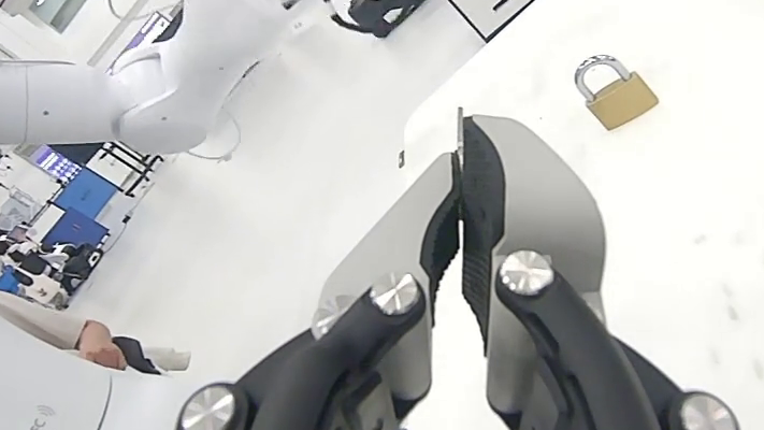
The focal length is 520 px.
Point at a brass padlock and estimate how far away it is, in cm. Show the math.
Location: (623, 100)
Endpoints: (589, 109), (632, 73)
Size in the image = sqrt((632 - 589)**2 + (109 - 73)**2) = 56 px
Physical size ~ 4.0 cm
Depth = focal length * physical size / size in the image = 520 * 4.0 / 56 = 37.1 cm
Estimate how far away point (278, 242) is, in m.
2.730
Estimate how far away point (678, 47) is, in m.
0.398
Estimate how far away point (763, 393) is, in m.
0.217
